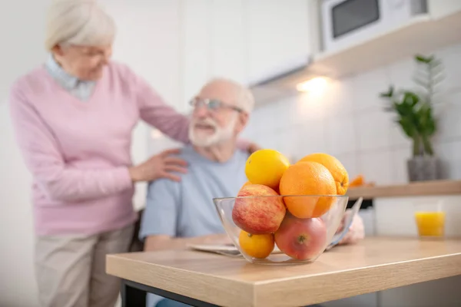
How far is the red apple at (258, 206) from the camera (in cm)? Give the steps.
Edges: (232, 209), (285, 209)
True size ~ 7.2 cm
Size in pixels = 285 - 232 = 53 px
Focal length ~ 460 px
Depth = focal length * true size / size in pixels = 460 * 7.2 / 53 = 62.5 cm
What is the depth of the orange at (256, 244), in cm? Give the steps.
Edges: (239, 244), (274, 244)
True size ~ 5.0 cm
Size in pixels = 274 - 239 = 35 px
Depth = focal length * true size / size in pixels = 460 * 5.0 / 35 = 65.7 cm
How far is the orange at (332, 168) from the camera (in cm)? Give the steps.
Edges: (302, 157), (346, 192)
True size ~ 8.5 cm
Size in pixels = sqrt((346 - 302)**2 + (192 - 157)**2) = 56 px
Depth = focal length * true size / size in pixels = 460 * 8.5 / 56 = 69.8 cm
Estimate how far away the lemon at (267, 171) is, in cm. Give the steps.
Edges: (273, 149), (255, 184)
True size ~ 5.8 cm
Size in pixels = sqrt((273 - 255)**2 + (184 - 149)**2) = 39 px
Depth = focal length * true size / size in pixels = 460 * 5.8 / 39 = 68.4 cm
